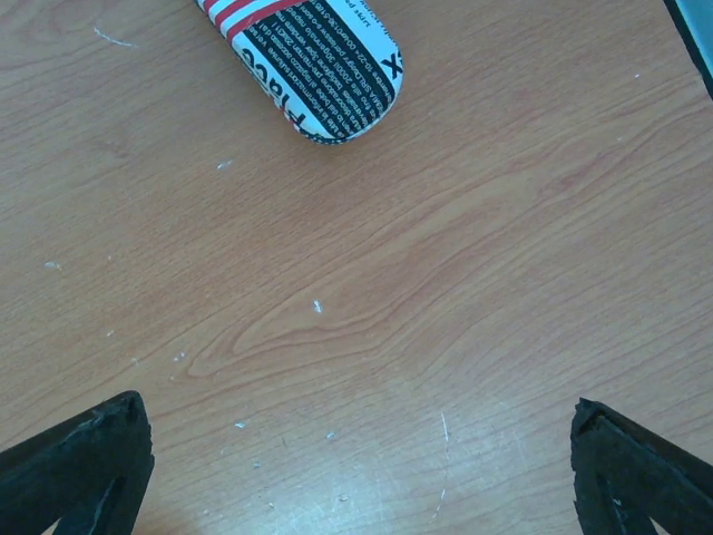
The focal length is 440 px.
Please determine how far apart the striped case at column 323, row 67 and the surface at column 199, row 246 are. Answer in centimeters. Leave out the unit.
10.9
Pick the nearer of the surface at column 484, row 222 and the striped case at column 323, row 67.
striped case at column 323, row 67
Compute the depth of the surface at column 627, row 220 in camera coordinates. Answer in centimeters. Leave out the unit.
23.5
Compute the depth of the surface at column 588, row 436 in camera coordinates. Answer in centimeters. Leave out the unit.
8.3
